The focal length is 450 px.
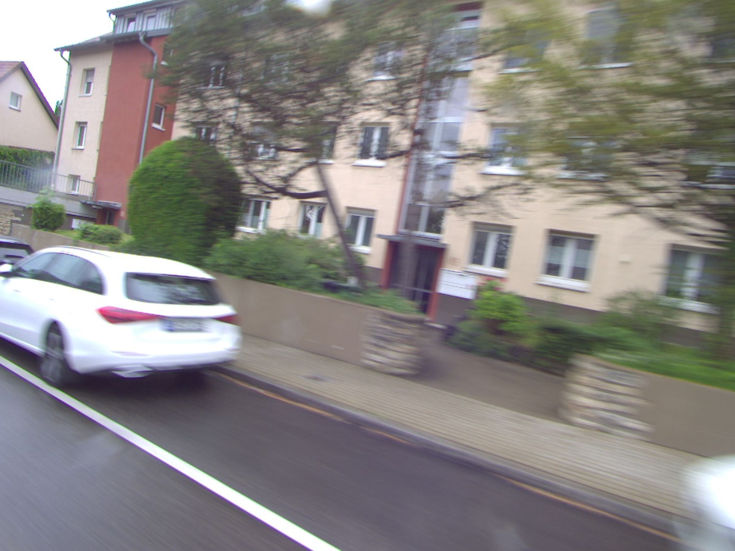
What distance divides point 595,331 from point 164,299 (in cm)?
778

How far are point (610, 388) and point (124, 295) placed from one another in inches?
212

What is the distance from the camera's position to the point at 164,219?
10321mm

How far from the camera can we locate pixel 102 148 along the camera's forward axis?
837 inches

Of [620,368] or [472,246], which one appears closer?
[620,368]

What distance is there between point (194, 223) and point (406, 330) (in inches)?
221

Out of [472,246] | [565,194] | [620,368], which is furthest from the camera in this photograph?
[472,246]

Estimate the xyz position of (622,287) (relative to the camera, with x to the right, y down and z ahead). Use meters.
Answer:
(6.29, 0.28, 10.93)

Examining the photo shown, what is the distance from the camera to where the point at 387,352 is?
6829mm

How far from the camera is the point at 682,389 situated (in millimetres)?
4669

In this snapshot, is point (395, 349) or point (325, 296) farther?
point (325, 296)

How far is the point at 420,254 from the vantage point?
14367 millimetres

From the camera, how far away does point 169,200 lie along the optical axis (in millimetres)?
10171

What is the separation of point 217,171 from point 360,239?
6850mm

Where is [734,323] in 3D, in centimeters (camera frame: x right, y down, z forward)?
(425, 53, 505)

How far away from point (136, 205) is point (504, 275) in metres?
9.54

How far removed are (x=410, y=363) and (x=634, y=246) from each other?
7396 millimetres

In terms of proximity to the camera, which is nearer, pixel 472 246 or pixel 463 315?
pixel 463 315

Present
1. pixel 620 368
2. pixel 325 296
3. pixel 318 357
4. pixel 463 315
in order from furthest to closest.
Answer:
pixel 463 315 > pixel 325 296 > pixel 318 357 > pixel 620 368

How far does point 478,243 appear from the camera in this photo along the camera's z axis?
43.3 feet

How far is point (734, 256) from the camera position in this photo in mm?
5130

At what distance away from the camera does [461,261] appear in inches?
520

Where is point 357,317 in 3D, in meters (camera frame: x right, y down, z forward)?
(-0.16, 0.64, 7.23)
